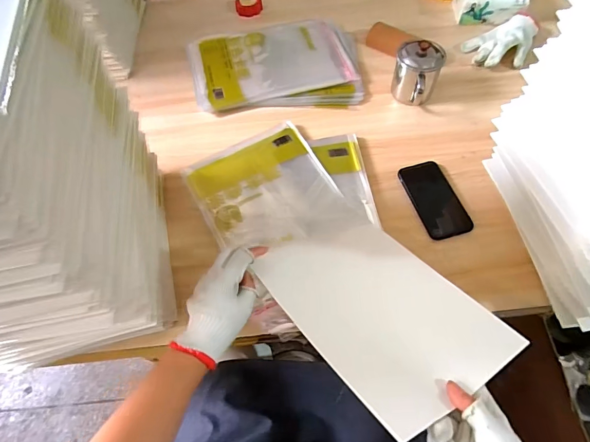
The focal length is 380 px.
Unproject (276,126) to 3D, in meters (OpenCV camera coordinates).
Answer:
(-0.037, -0.186, 0.738)

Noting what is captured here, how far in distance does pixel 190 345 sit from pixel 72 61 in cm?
31.0

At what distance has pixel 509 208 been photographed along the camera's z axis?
0.60 m

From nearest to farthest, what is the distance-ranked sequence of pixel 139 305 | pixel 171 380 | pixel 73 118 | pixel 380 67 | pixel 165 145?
pixel 73 118 < pixel 171 380 < pixel 139 305 < pixel 165 145 < pixel 380 67

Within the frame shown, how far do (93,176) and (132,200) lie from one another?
0.12m

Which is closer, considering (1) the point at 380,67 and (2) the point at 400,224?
(2) the point at 400,224

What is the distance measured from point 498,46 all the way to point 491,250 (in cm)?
45.6

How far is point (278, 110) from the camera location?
756 mm

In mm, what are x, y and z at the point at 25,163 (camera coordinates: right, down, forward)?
(-172, -37, 240)

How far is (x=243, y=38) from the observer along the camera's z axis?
2.782ft

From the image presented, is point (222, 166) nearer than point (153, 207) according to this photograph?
No

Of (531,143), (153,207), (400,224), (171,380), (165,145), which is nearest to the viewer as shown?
(171,380)

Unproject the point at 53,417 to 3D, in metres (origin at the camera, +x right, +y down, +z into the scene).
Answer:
(-0.823, 0.667, 1.280)

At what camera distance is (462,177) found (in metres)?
0.67

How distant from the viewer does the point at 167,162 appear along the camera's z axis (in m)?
0.69

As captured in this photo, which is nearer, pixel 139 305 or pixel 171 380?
pixel 171 380

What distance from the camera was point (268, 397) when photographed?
0.56m

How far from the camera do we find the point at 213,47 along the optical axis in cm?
83.8

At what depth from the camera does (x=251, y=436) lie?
1.674ft

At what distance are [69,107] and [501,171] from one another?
586mm

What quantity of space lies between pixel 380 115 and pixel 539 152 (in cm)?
32.1

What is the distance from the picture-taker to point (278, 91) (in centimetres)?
77.8

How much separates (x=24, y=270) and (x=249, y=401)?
0.39 meters
